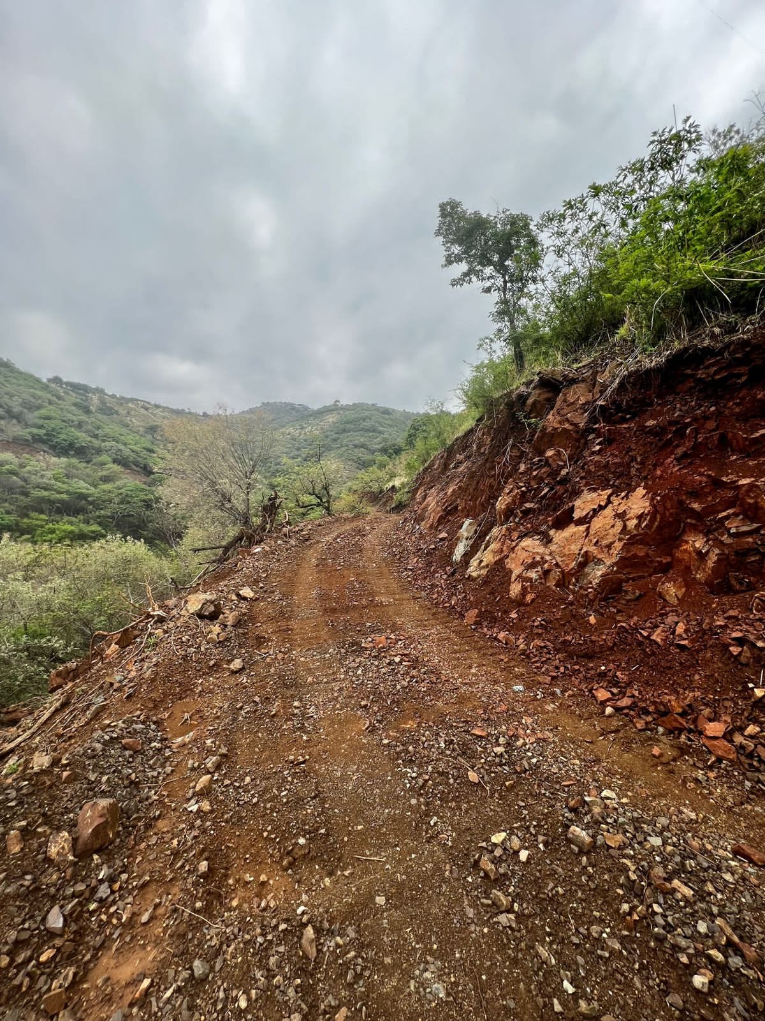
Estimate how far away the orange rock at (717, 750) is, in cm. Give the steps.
Edges: (702, 736), (737, 760)
Actual size ≈ 32.1 cm
Size in pixels = sqrt((737 - 702)^2 + (760 - 736)^2) = 42 px
Focal length ≈ 350 px
Depth = focal length * actual size / size in pixels = 350 * 32.1 / 42 = 267.5 cm
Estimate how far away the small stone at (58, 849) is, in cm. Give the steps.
Edges: (61, 831), (61, 865)
Actual size ≈ 21.5 cm
Size in pixels = 865 - 831 = 34 px
Depth = focal length * actual size / size in pixels = 350 * 21.5 / 34 = 221.3 cm
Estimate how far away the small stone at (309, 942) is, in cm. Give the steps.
Edges: (308, 924), (312, 961)
Actual size ≈ 19.7 cm
Size in pixels = sqrt((312 - 308)^2 + (961 - 924)^2) = 37 px
Depth = focal length * actual size / size in pixels = 350 * 19.7 / 37 = 186.4 cm
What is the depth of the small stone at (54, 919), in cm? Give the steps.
Edges: (55, 905), (55, 934)
Actual size ≈ 15.5 cm
Size in pixels = 934 - 905 = 29 px
Depth = focal length * actual size / size in pixels = 350 * 15.5 / 29 = 187.1 cm
